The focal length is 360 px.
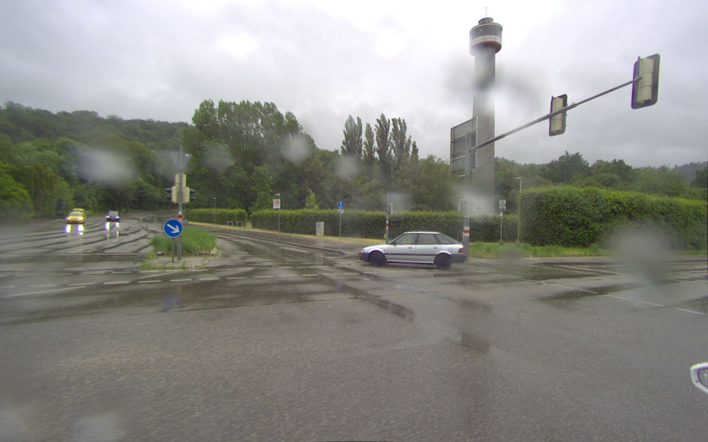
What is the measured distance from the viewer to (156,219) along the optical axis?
40.0 ft

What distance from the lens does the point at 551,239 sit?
24821 millimetres

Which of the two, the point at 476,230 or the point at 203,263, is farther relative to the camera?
the point at 476,230

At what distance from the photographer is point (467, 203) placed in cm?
1778

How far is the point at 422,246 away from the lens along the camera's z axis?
13640mm

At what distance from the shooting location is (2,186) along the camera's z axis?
1545 inches

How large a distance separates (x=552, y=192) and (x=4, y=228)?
4451 cm

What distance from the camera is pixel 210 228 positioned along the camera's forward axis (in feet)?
41.9

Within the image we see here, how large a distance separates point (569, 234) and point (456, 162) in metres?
11.1

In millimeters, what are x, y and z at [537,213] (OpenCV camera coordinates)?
(12463, -679, 24960)

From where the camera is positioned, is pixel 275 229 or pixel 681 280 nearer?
pixel 681 280

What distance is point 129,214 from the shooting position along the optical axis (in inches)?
464

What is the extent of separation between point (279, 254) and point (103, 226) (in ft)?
109

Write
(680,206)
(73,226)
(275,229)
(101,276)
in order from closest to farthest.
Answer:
(101,276), (680,206), (275,229), (73,226)

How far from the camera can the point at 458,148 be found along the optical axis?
1875cm

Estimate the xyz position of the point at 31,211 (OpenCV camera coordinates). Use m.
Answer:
(-38.45, -1.33, 42.95)

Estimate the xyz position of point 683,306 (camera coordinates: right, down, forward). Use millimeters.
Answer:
(6396, 1560, 7108)

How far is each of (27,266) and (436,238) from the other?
13106 millimetres

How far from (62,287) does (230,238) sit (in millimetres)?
5535

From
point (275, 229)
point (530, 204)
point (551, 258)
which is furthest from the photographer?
point (275, 229)

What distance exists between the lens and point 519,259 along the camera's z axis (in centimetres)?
1676

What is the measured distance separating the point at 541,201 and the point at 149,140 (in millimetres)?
23360

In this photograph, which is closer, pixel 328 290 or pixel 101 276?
pixel 101 276
